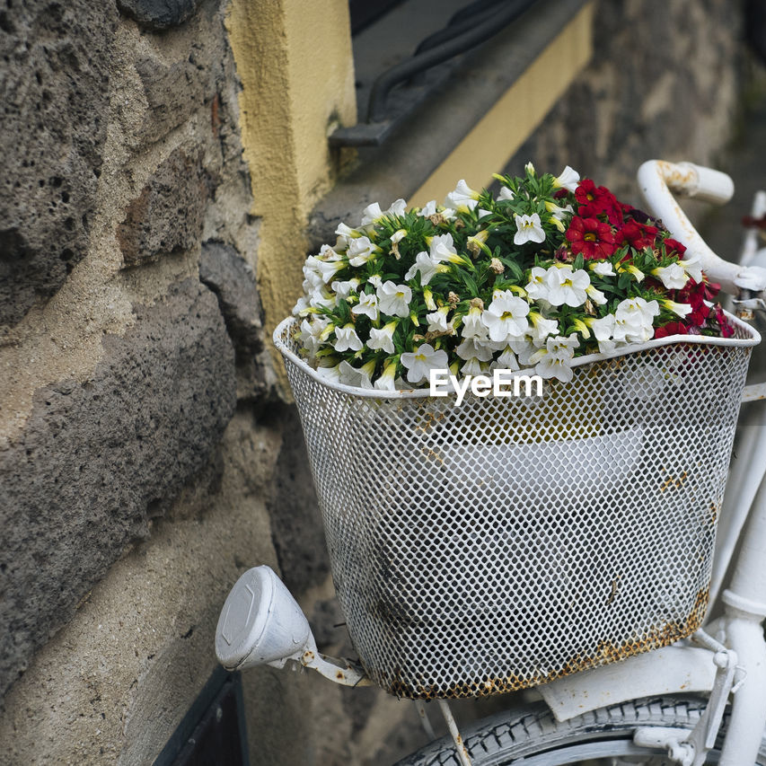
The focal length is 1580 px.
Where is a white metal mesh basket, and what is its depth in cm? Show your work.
Location: (523, 515)
Edges: (333, 567), (726, 460)
Size in the image = √((726 - 333)² + (567 - 460)²) = 407 px
Physical size ≈ 29.7 cm
Depth = focal length · physical size / size in the image = 1580 · 29.7 / 407 = 115.3 cm
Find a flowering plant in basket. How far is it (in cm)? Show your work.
Location: (497, 286)
Edges: (296, 306), (697, 265)
Size in the image = √((697 - 296)² + (306 - 265)²) = 403 px
Physical size ≈ 29.0 cm
Depth = focal length · physical size / size in the image = 1580 · 29.0 / 403 = 113.7 cm
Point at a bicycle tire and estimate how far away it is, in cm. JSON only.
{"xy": [594, 735], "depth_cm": 129.7}
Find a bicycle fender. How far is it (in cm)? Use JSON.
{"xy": [701, 680], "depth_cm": 131.1}
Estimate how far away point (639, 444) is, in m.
1.150
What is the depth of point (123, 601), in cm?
122.6
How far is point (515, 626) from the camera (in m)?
1.166
